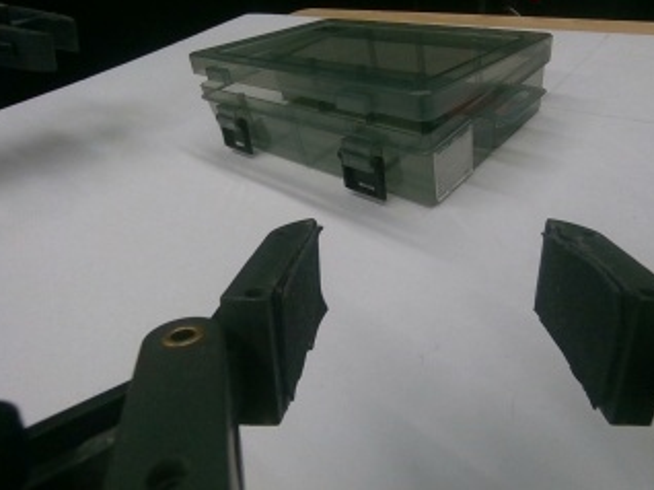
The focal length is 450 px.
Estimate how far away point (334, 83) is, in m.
0.22
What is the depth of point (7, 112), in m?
0.45
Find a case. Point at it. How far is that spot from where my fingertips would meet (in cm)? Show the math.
Where the fingertips would meet: at (429, 277), depth: about 11.2 cm
Case: at (369, 99), depth: about 20.9 cm
Forward = object depth - fingertip depth = 20.9 - 11.2 = 9.7 cm
Right of the fingertips: about -2.0 cm
Down from the fingertips: about -7.6 cm
Straight-line distance = sqrt(forward^2 + right^2 + down^2) = sqrt(9.7^2 + (-2.0)^2 + (-7.6)^2) = 12.5 cm
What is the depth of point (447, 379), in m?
0.15
